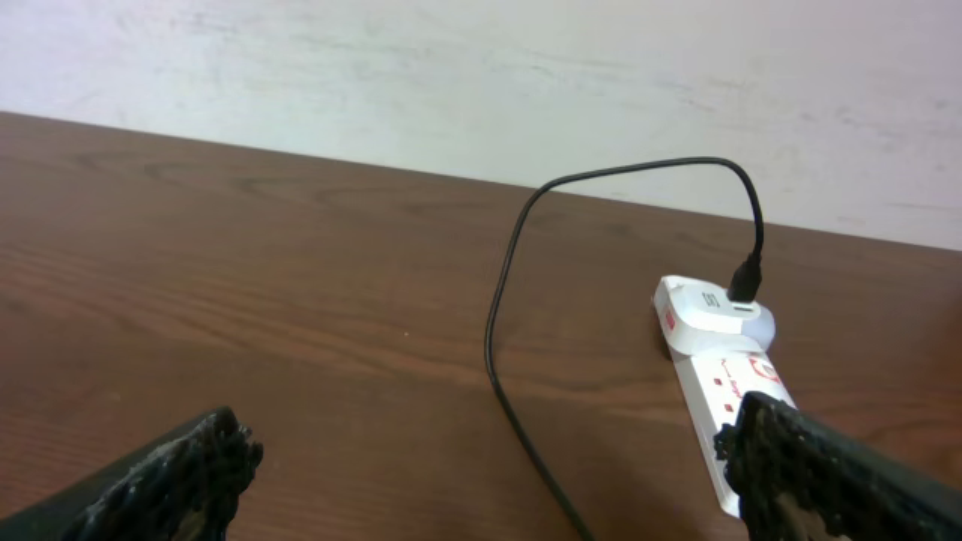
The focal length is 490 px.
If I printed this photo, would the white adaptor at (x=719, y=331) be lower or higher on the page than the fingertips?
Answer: higher
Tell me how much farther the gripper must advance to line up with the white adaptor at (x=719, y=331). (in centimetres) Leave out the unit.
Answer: 22
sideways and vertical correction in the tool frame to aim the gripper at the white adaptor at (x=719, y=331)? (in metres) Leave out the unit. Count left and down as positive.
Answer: (-0.17, 0.11)
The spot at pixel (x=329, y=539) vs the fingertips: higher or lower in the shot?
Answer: lower
